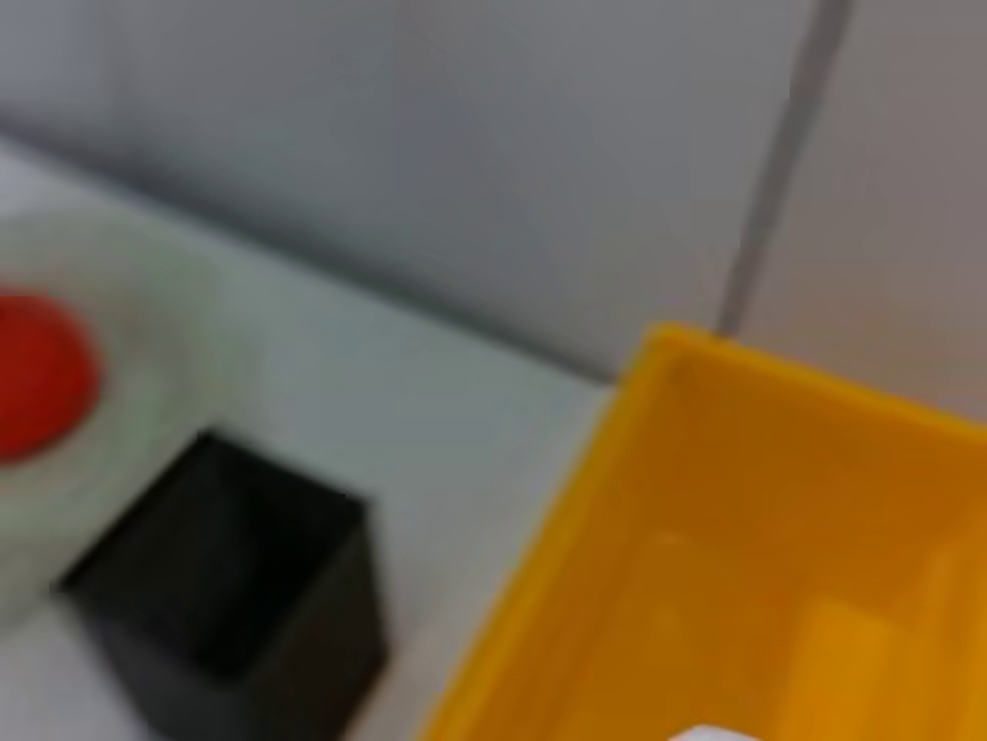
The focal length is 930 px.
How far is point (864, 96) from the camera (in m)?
0.351
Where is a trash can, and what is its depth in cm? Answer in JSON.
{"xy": [770, 571], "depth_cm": 41.2}
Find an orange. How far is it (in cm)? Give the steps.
Location: (39, 378)
Edges: (50, 298), (50, 445)
Apparent size = 445 − 298 = 147 px
Actual size ≈ 6.8 cm
Distance from the camera = focal length × actual size ÷ apparent size = 930 × 6.8 ÷ 147 = 43.0 cm
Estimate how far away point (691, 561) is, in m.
0.414
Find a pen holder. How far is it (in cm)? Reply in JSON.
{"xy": [232, 602], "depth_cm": 38.6}
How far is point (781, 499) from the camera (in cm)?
38.9
